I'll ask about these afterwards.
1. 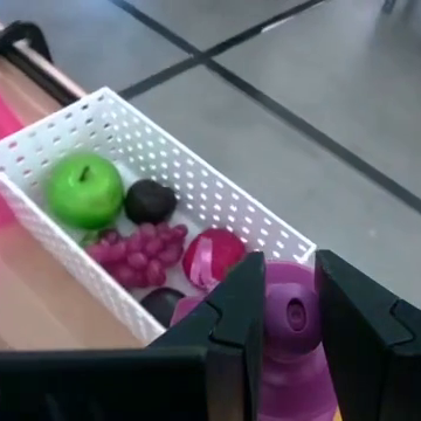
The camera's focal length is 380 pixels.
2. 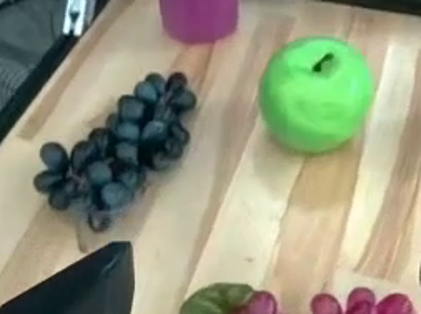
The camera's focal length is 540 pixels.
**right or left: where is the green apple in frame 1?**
left

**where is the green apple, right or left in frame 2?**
right

